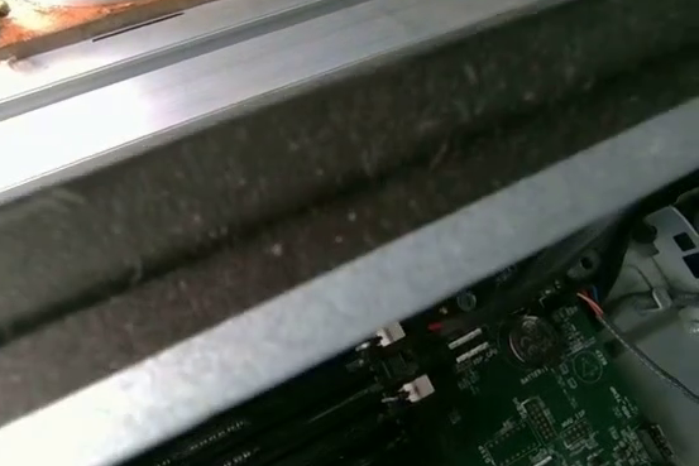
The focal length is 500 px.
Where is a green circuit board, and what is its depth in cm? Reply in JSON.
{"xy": [526, 446], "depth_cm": 18.5}
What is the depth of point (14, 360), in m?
0.031
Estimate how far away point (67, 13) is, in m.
0.219
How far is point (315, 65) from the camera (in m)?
0.237
